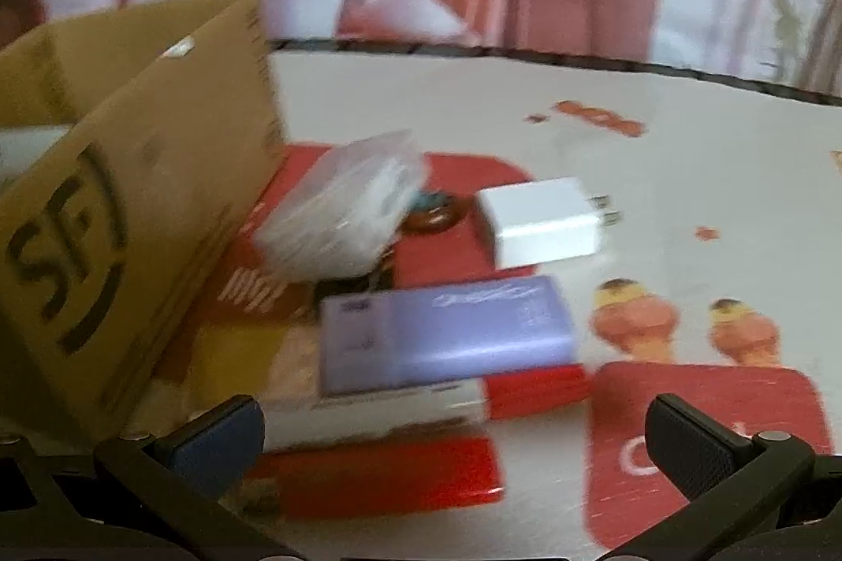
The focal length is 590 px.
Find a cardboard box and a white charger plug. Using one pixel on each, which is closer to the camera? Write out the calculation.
Cardboard box: pixel (38, 308), depth: about 14.5 cm
White charger plug: pixel (542, 223), depth: about 25.1 cm
Compare the depths: 14.5 < 25.1
Closer to the camera: cardboard box
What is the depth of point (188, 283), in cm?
23.4
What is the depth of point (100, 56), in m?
0.29
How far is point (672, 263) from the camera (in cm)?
26.3
